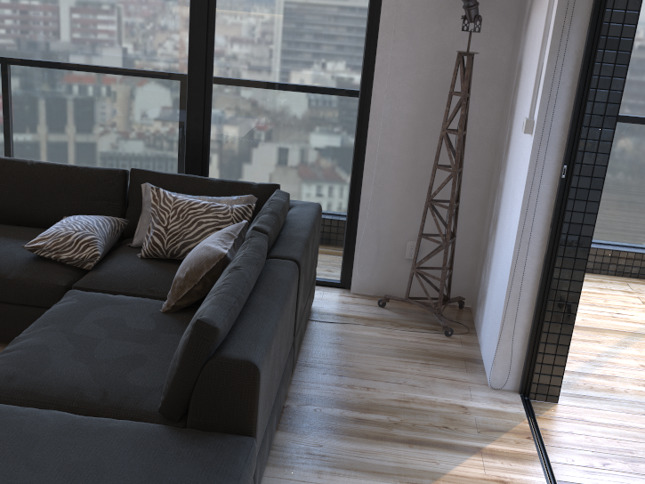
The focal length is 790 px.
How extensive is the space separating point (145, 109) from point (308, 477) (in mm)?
2489

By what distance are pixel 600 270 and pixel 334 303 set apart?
210 centimetres

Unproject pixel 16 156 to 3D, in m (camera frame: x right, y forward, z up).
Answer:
(-1.80, 4.59, 0.51)

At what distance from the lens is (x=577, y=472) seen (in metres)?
3.04

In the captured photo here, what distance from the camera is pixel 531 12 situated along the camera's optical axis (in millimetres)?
3652

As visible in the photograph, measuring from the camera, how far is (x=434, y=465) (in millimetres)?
2922

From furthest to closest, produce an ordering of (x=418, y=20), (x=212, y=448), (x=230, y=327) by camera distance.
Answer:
1. (x=418, y=20)
2. (x=230, y=327)
3. (x=212, y=448)

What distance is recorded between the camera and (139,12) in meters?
4.29

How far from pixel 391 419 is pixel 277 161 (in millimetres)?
1796

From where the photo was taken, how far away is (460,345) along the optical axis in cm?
399

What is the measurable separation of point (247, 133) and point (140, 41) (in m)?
0.77

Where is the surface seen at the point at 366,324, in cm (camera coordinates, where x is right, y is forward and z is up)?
(23, 414, -43)

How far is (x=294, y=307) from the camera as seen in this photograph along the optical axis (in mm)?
3219

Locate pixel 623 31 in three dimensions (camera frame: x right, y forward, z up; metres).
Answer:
(1.15, 3.09, 0.81)

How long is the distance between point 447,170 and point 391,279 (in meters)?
0.80

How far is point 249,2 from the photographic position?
423cm

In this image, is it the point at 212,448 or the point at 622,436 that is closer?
the point at 212,448

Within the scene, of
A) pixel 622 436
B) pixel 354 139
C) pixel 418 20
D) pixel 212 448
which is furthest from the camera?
pixel 354 139

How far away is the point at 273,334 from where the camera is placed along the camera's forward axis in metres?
2.58

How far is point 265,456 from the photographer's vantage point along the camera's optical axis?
2.67m

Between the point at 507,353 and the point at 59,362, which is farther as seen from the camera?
the point at 507,353

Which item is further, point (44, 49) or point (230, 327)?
point (44, 49)

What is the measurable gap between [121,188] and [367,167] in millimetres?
1325
